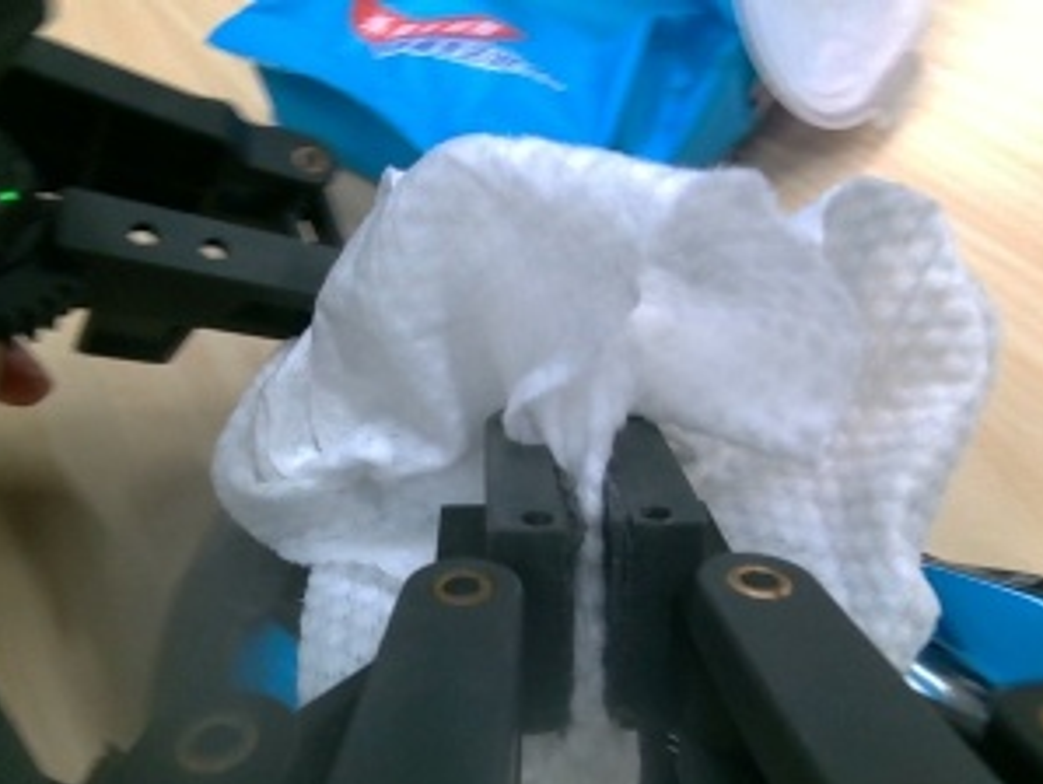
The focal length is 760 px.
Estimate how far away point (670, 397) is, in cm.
9.5
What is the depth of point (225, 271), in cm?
11.8
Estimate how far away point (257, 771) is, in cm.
5.0
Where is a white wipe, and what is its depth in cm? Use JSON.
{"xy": [593, 299], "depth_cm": 9.2}
